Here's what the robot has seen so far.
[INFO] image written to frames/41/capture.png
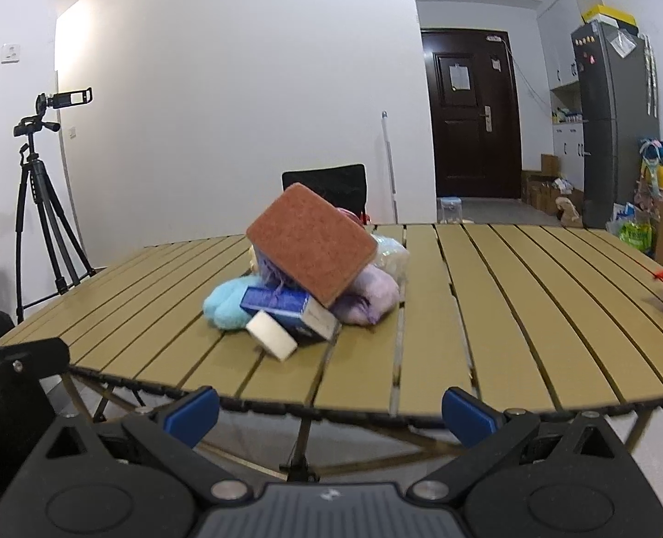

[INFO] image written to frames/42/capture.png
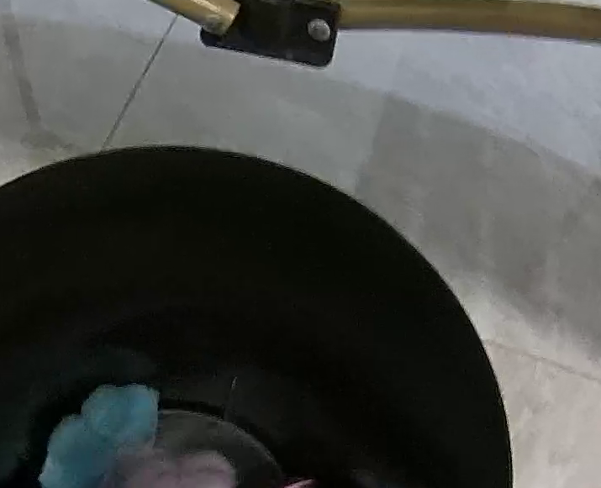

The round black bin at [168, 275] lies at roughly 11.2 in from the camera.
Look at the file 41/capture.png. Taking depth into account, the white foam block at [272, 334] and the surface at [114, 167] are 103.5 in apart.
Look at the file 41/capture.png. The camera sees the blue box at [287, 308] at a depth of 11.1 in.
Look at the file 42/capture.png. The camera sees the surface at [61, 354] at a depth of 12.0 in.
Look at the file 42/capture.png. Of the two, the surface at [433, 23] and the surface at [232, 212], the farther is the surface at [232, 212].
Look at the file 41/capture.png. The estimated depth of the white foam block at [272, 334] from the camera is 11.1 in.
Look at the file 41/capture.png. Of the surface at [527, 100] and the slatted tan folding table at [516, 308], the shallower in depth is the slatted tan folding table at [516, 308].
